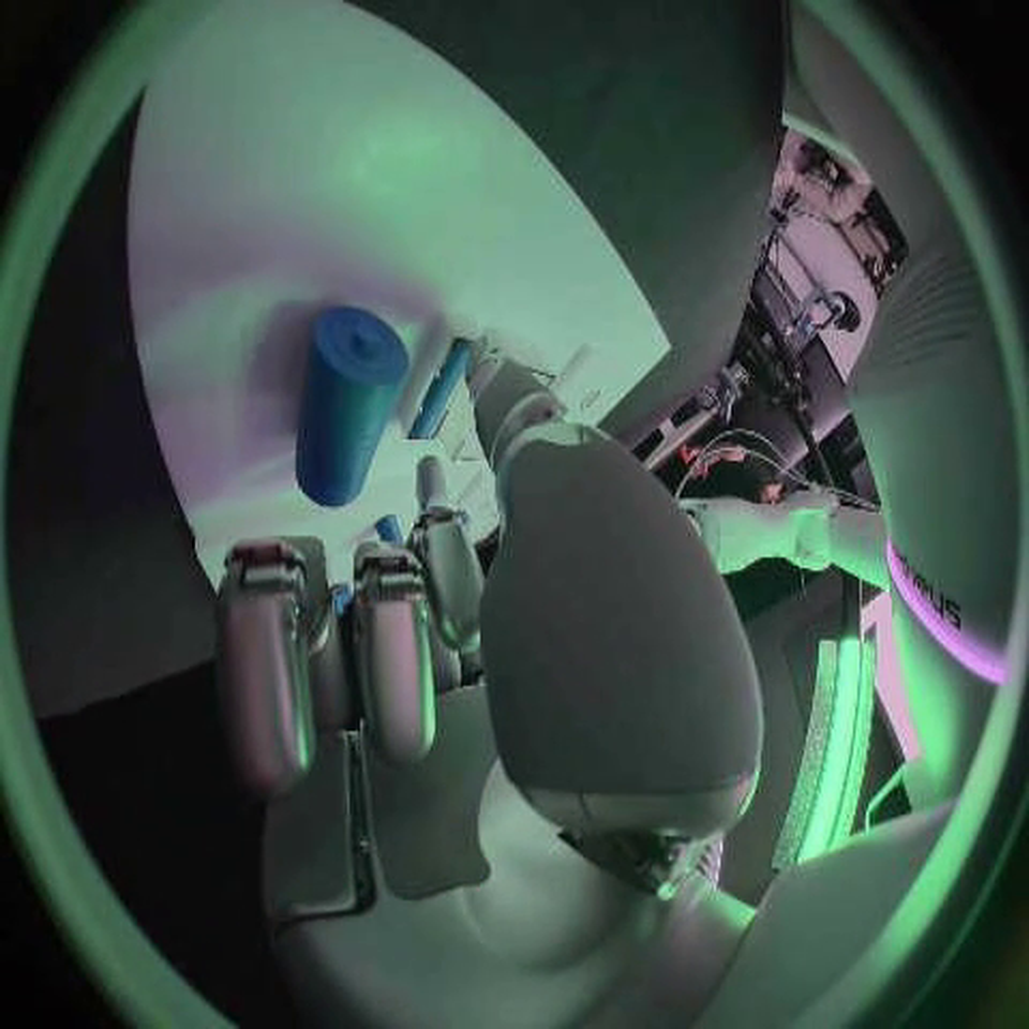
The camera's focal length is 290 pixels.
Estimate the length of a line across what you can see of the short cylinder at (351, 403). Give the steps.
True size ≈ 6.4 cm
Edges: (338, 506), (364, 311)
Apparent size = sqrt((364 - 338)^2 + (506 - 311)^2) = 197 px
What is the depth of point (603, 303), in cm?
16.0
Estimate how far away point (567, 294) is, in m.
0.139
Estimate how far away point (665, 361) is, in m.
0.300
